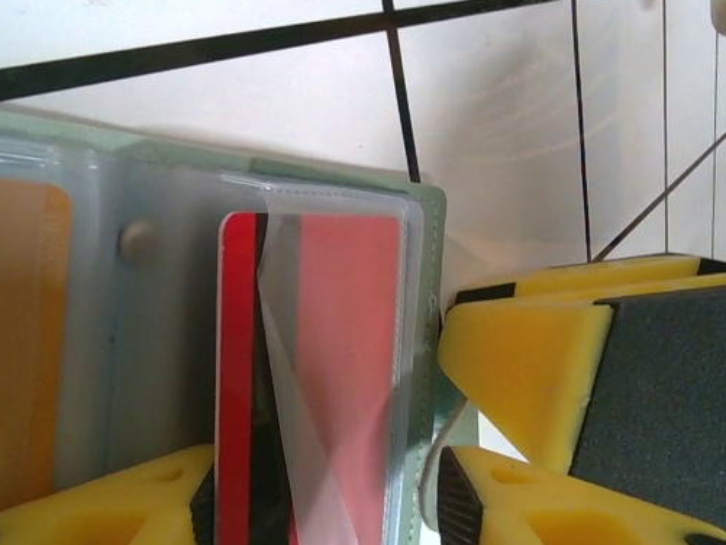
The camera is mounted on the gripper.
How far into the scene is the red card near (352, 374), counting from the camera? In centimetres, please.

~10.8 centimetres

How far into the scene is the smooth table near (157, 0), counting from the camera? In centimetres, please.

~8.6 centimetres

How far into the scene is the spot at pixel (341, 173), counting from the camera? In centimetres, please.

~12.0 centimetres

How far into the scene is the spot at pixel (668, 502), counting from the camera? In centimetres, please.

~10.4 centimetres

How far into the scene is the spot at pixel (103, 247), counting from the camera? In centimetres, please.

~8.3 centimetres

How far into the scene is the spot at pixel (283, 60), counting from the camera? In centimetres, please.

~10.5 centimetres

